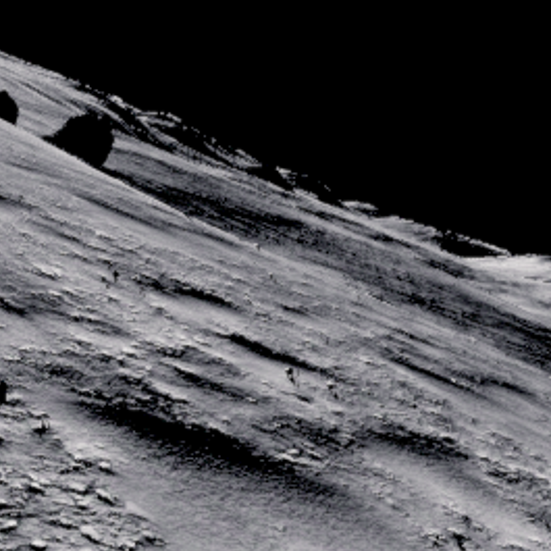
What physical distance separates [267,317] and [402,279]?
62.8 m

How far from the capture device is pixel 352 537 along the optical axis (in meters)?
2.44

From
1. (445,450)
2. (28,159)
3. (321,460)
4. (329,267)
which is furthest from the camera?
(329,267)

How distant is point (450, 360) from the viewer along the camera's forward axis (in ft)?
25.3

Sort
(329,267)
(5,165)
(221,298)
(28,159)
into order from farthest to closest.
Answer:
(329,267) > (28,159) > (5,165) > (221,298)

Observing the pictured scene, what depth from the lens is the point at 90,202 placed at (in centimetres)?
774

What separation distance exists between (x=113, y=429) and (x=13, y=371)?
1.61 feet

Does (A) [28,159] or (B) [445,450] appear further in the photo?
(A) [28,159]

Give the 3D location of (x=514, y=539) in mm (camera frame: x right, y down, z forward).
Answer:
(1074, 1226, 3166)

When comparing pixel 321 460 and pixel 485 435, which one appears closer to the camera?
pixel 321 460

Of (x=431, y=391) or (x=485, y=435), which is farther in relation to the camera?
(x=431, y=391)

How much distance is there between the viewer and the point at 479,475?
3.94m

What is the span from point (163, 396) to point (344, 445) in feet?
3.27

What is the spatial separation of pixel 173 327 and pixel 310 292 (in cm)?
426

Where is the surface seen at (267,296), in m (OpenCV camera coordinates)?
(-0.11, 0.24, 6.68)

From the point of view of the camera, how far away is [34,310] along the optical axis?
10.8 feet

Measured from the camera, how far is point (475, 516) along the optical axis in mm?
3227

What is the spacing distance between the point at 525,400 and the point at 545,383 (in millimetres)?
2756

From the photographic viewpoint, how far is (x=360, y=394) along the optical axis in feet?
15.1

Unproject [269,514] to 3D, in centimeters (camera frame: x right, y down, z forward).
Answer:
(-3, 86, 232)

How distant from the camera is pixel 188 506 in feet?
6.98

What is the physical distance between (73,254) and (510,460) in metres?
3.35

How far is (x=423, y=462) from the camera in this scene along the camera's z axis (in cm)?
370
